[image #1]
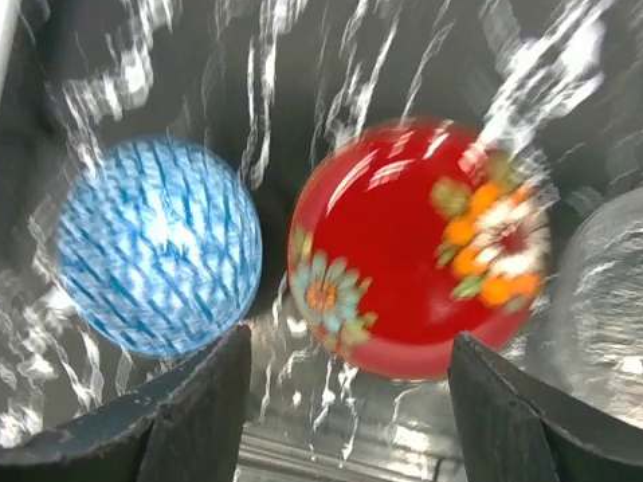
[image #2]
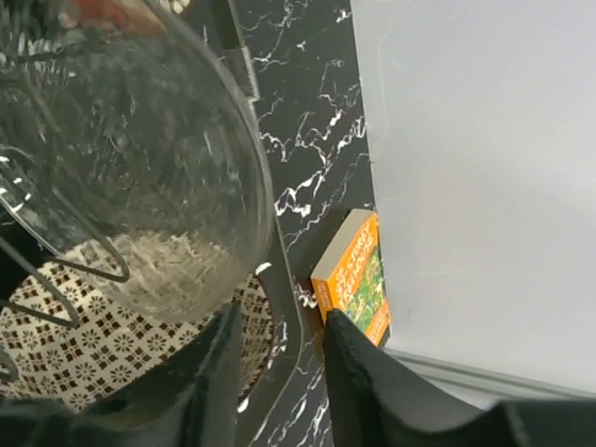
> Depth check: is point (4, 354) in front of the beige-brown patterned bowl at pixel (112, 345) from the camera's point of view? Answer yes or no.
yes
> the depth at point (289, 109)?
Its depth is about 45.8 centimeters.
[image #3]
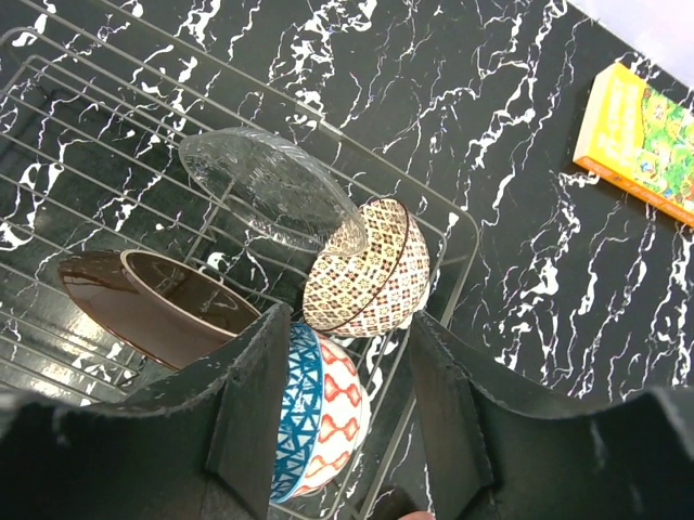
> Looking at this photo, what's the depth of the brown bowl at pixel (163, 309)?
Somewhere near 22.4 centimeters.
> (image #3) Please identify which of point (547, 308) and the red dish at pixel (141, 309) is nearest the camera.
The red dish at pixel (141, 309) sits closer.
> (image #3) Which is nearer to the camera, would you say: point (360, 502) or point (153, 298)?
Should be point (153, 298).
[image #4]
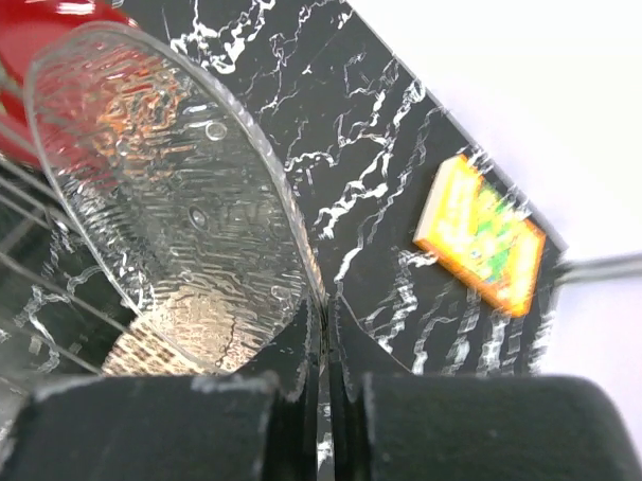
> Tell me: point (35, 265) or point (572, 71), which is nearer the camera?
Point (35, 265), by the look of it.
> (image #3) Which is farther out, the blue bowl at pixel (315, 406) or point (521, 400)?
That would be the blue bowl at pixel (315, 406).
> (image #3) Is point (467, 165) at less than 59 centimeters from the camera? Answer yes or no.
yes
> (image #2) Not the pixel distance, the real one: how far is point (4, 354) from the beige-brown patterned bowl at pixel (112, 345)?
approx 6.2 centimeters
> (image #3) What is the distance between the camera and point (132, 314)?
About 22.0 centimeters from the camera.
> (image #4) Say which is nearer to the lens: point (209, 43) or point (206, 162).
I'd say point (206, 162).
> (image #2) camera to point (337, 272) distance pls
I'd say 53.2 centimeters.
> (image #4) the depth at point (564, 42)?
44.4 centimeters, roughly.
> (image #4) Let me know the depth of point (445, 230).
Roughly 50.5 centimeters.
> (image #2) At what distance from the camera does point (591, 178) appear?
Its depth is about 53.5 centimeters.
